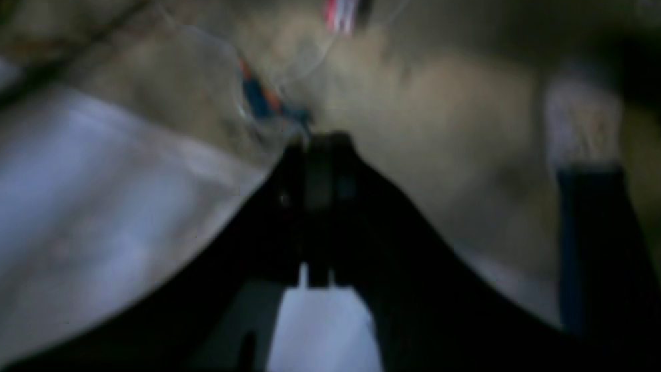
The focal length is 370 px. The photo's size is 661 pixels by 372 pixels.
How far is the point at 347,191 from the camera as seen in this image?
3.53 inches

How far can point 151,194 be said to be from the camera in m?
0.302

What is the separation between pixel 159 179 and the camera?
0.999ft

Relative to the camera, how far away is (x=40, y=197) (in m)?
0.304

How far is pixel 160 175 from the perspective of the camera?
305mm
